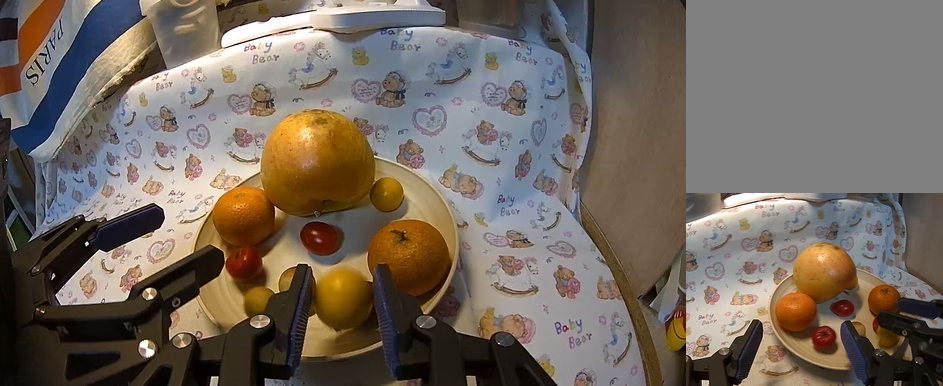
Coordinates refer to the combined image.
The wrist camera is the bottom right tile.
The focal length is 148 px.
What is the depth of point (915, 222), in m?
0.272
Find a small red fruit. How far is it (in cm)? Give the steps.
Pixel: (824, 336)
Edges: (811, 338), (835, 339)
Size in the image = sqrt((835 - 811)**2 + (339 - 338)**2) = 24 px
Real size ~ 2.5 cm
Distance = focal length * real size / size in the image = 148 * 2.5 / 24 = 15.4 cm
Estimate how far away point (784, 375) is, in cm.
13.6
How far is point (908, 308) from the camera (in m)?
0.133
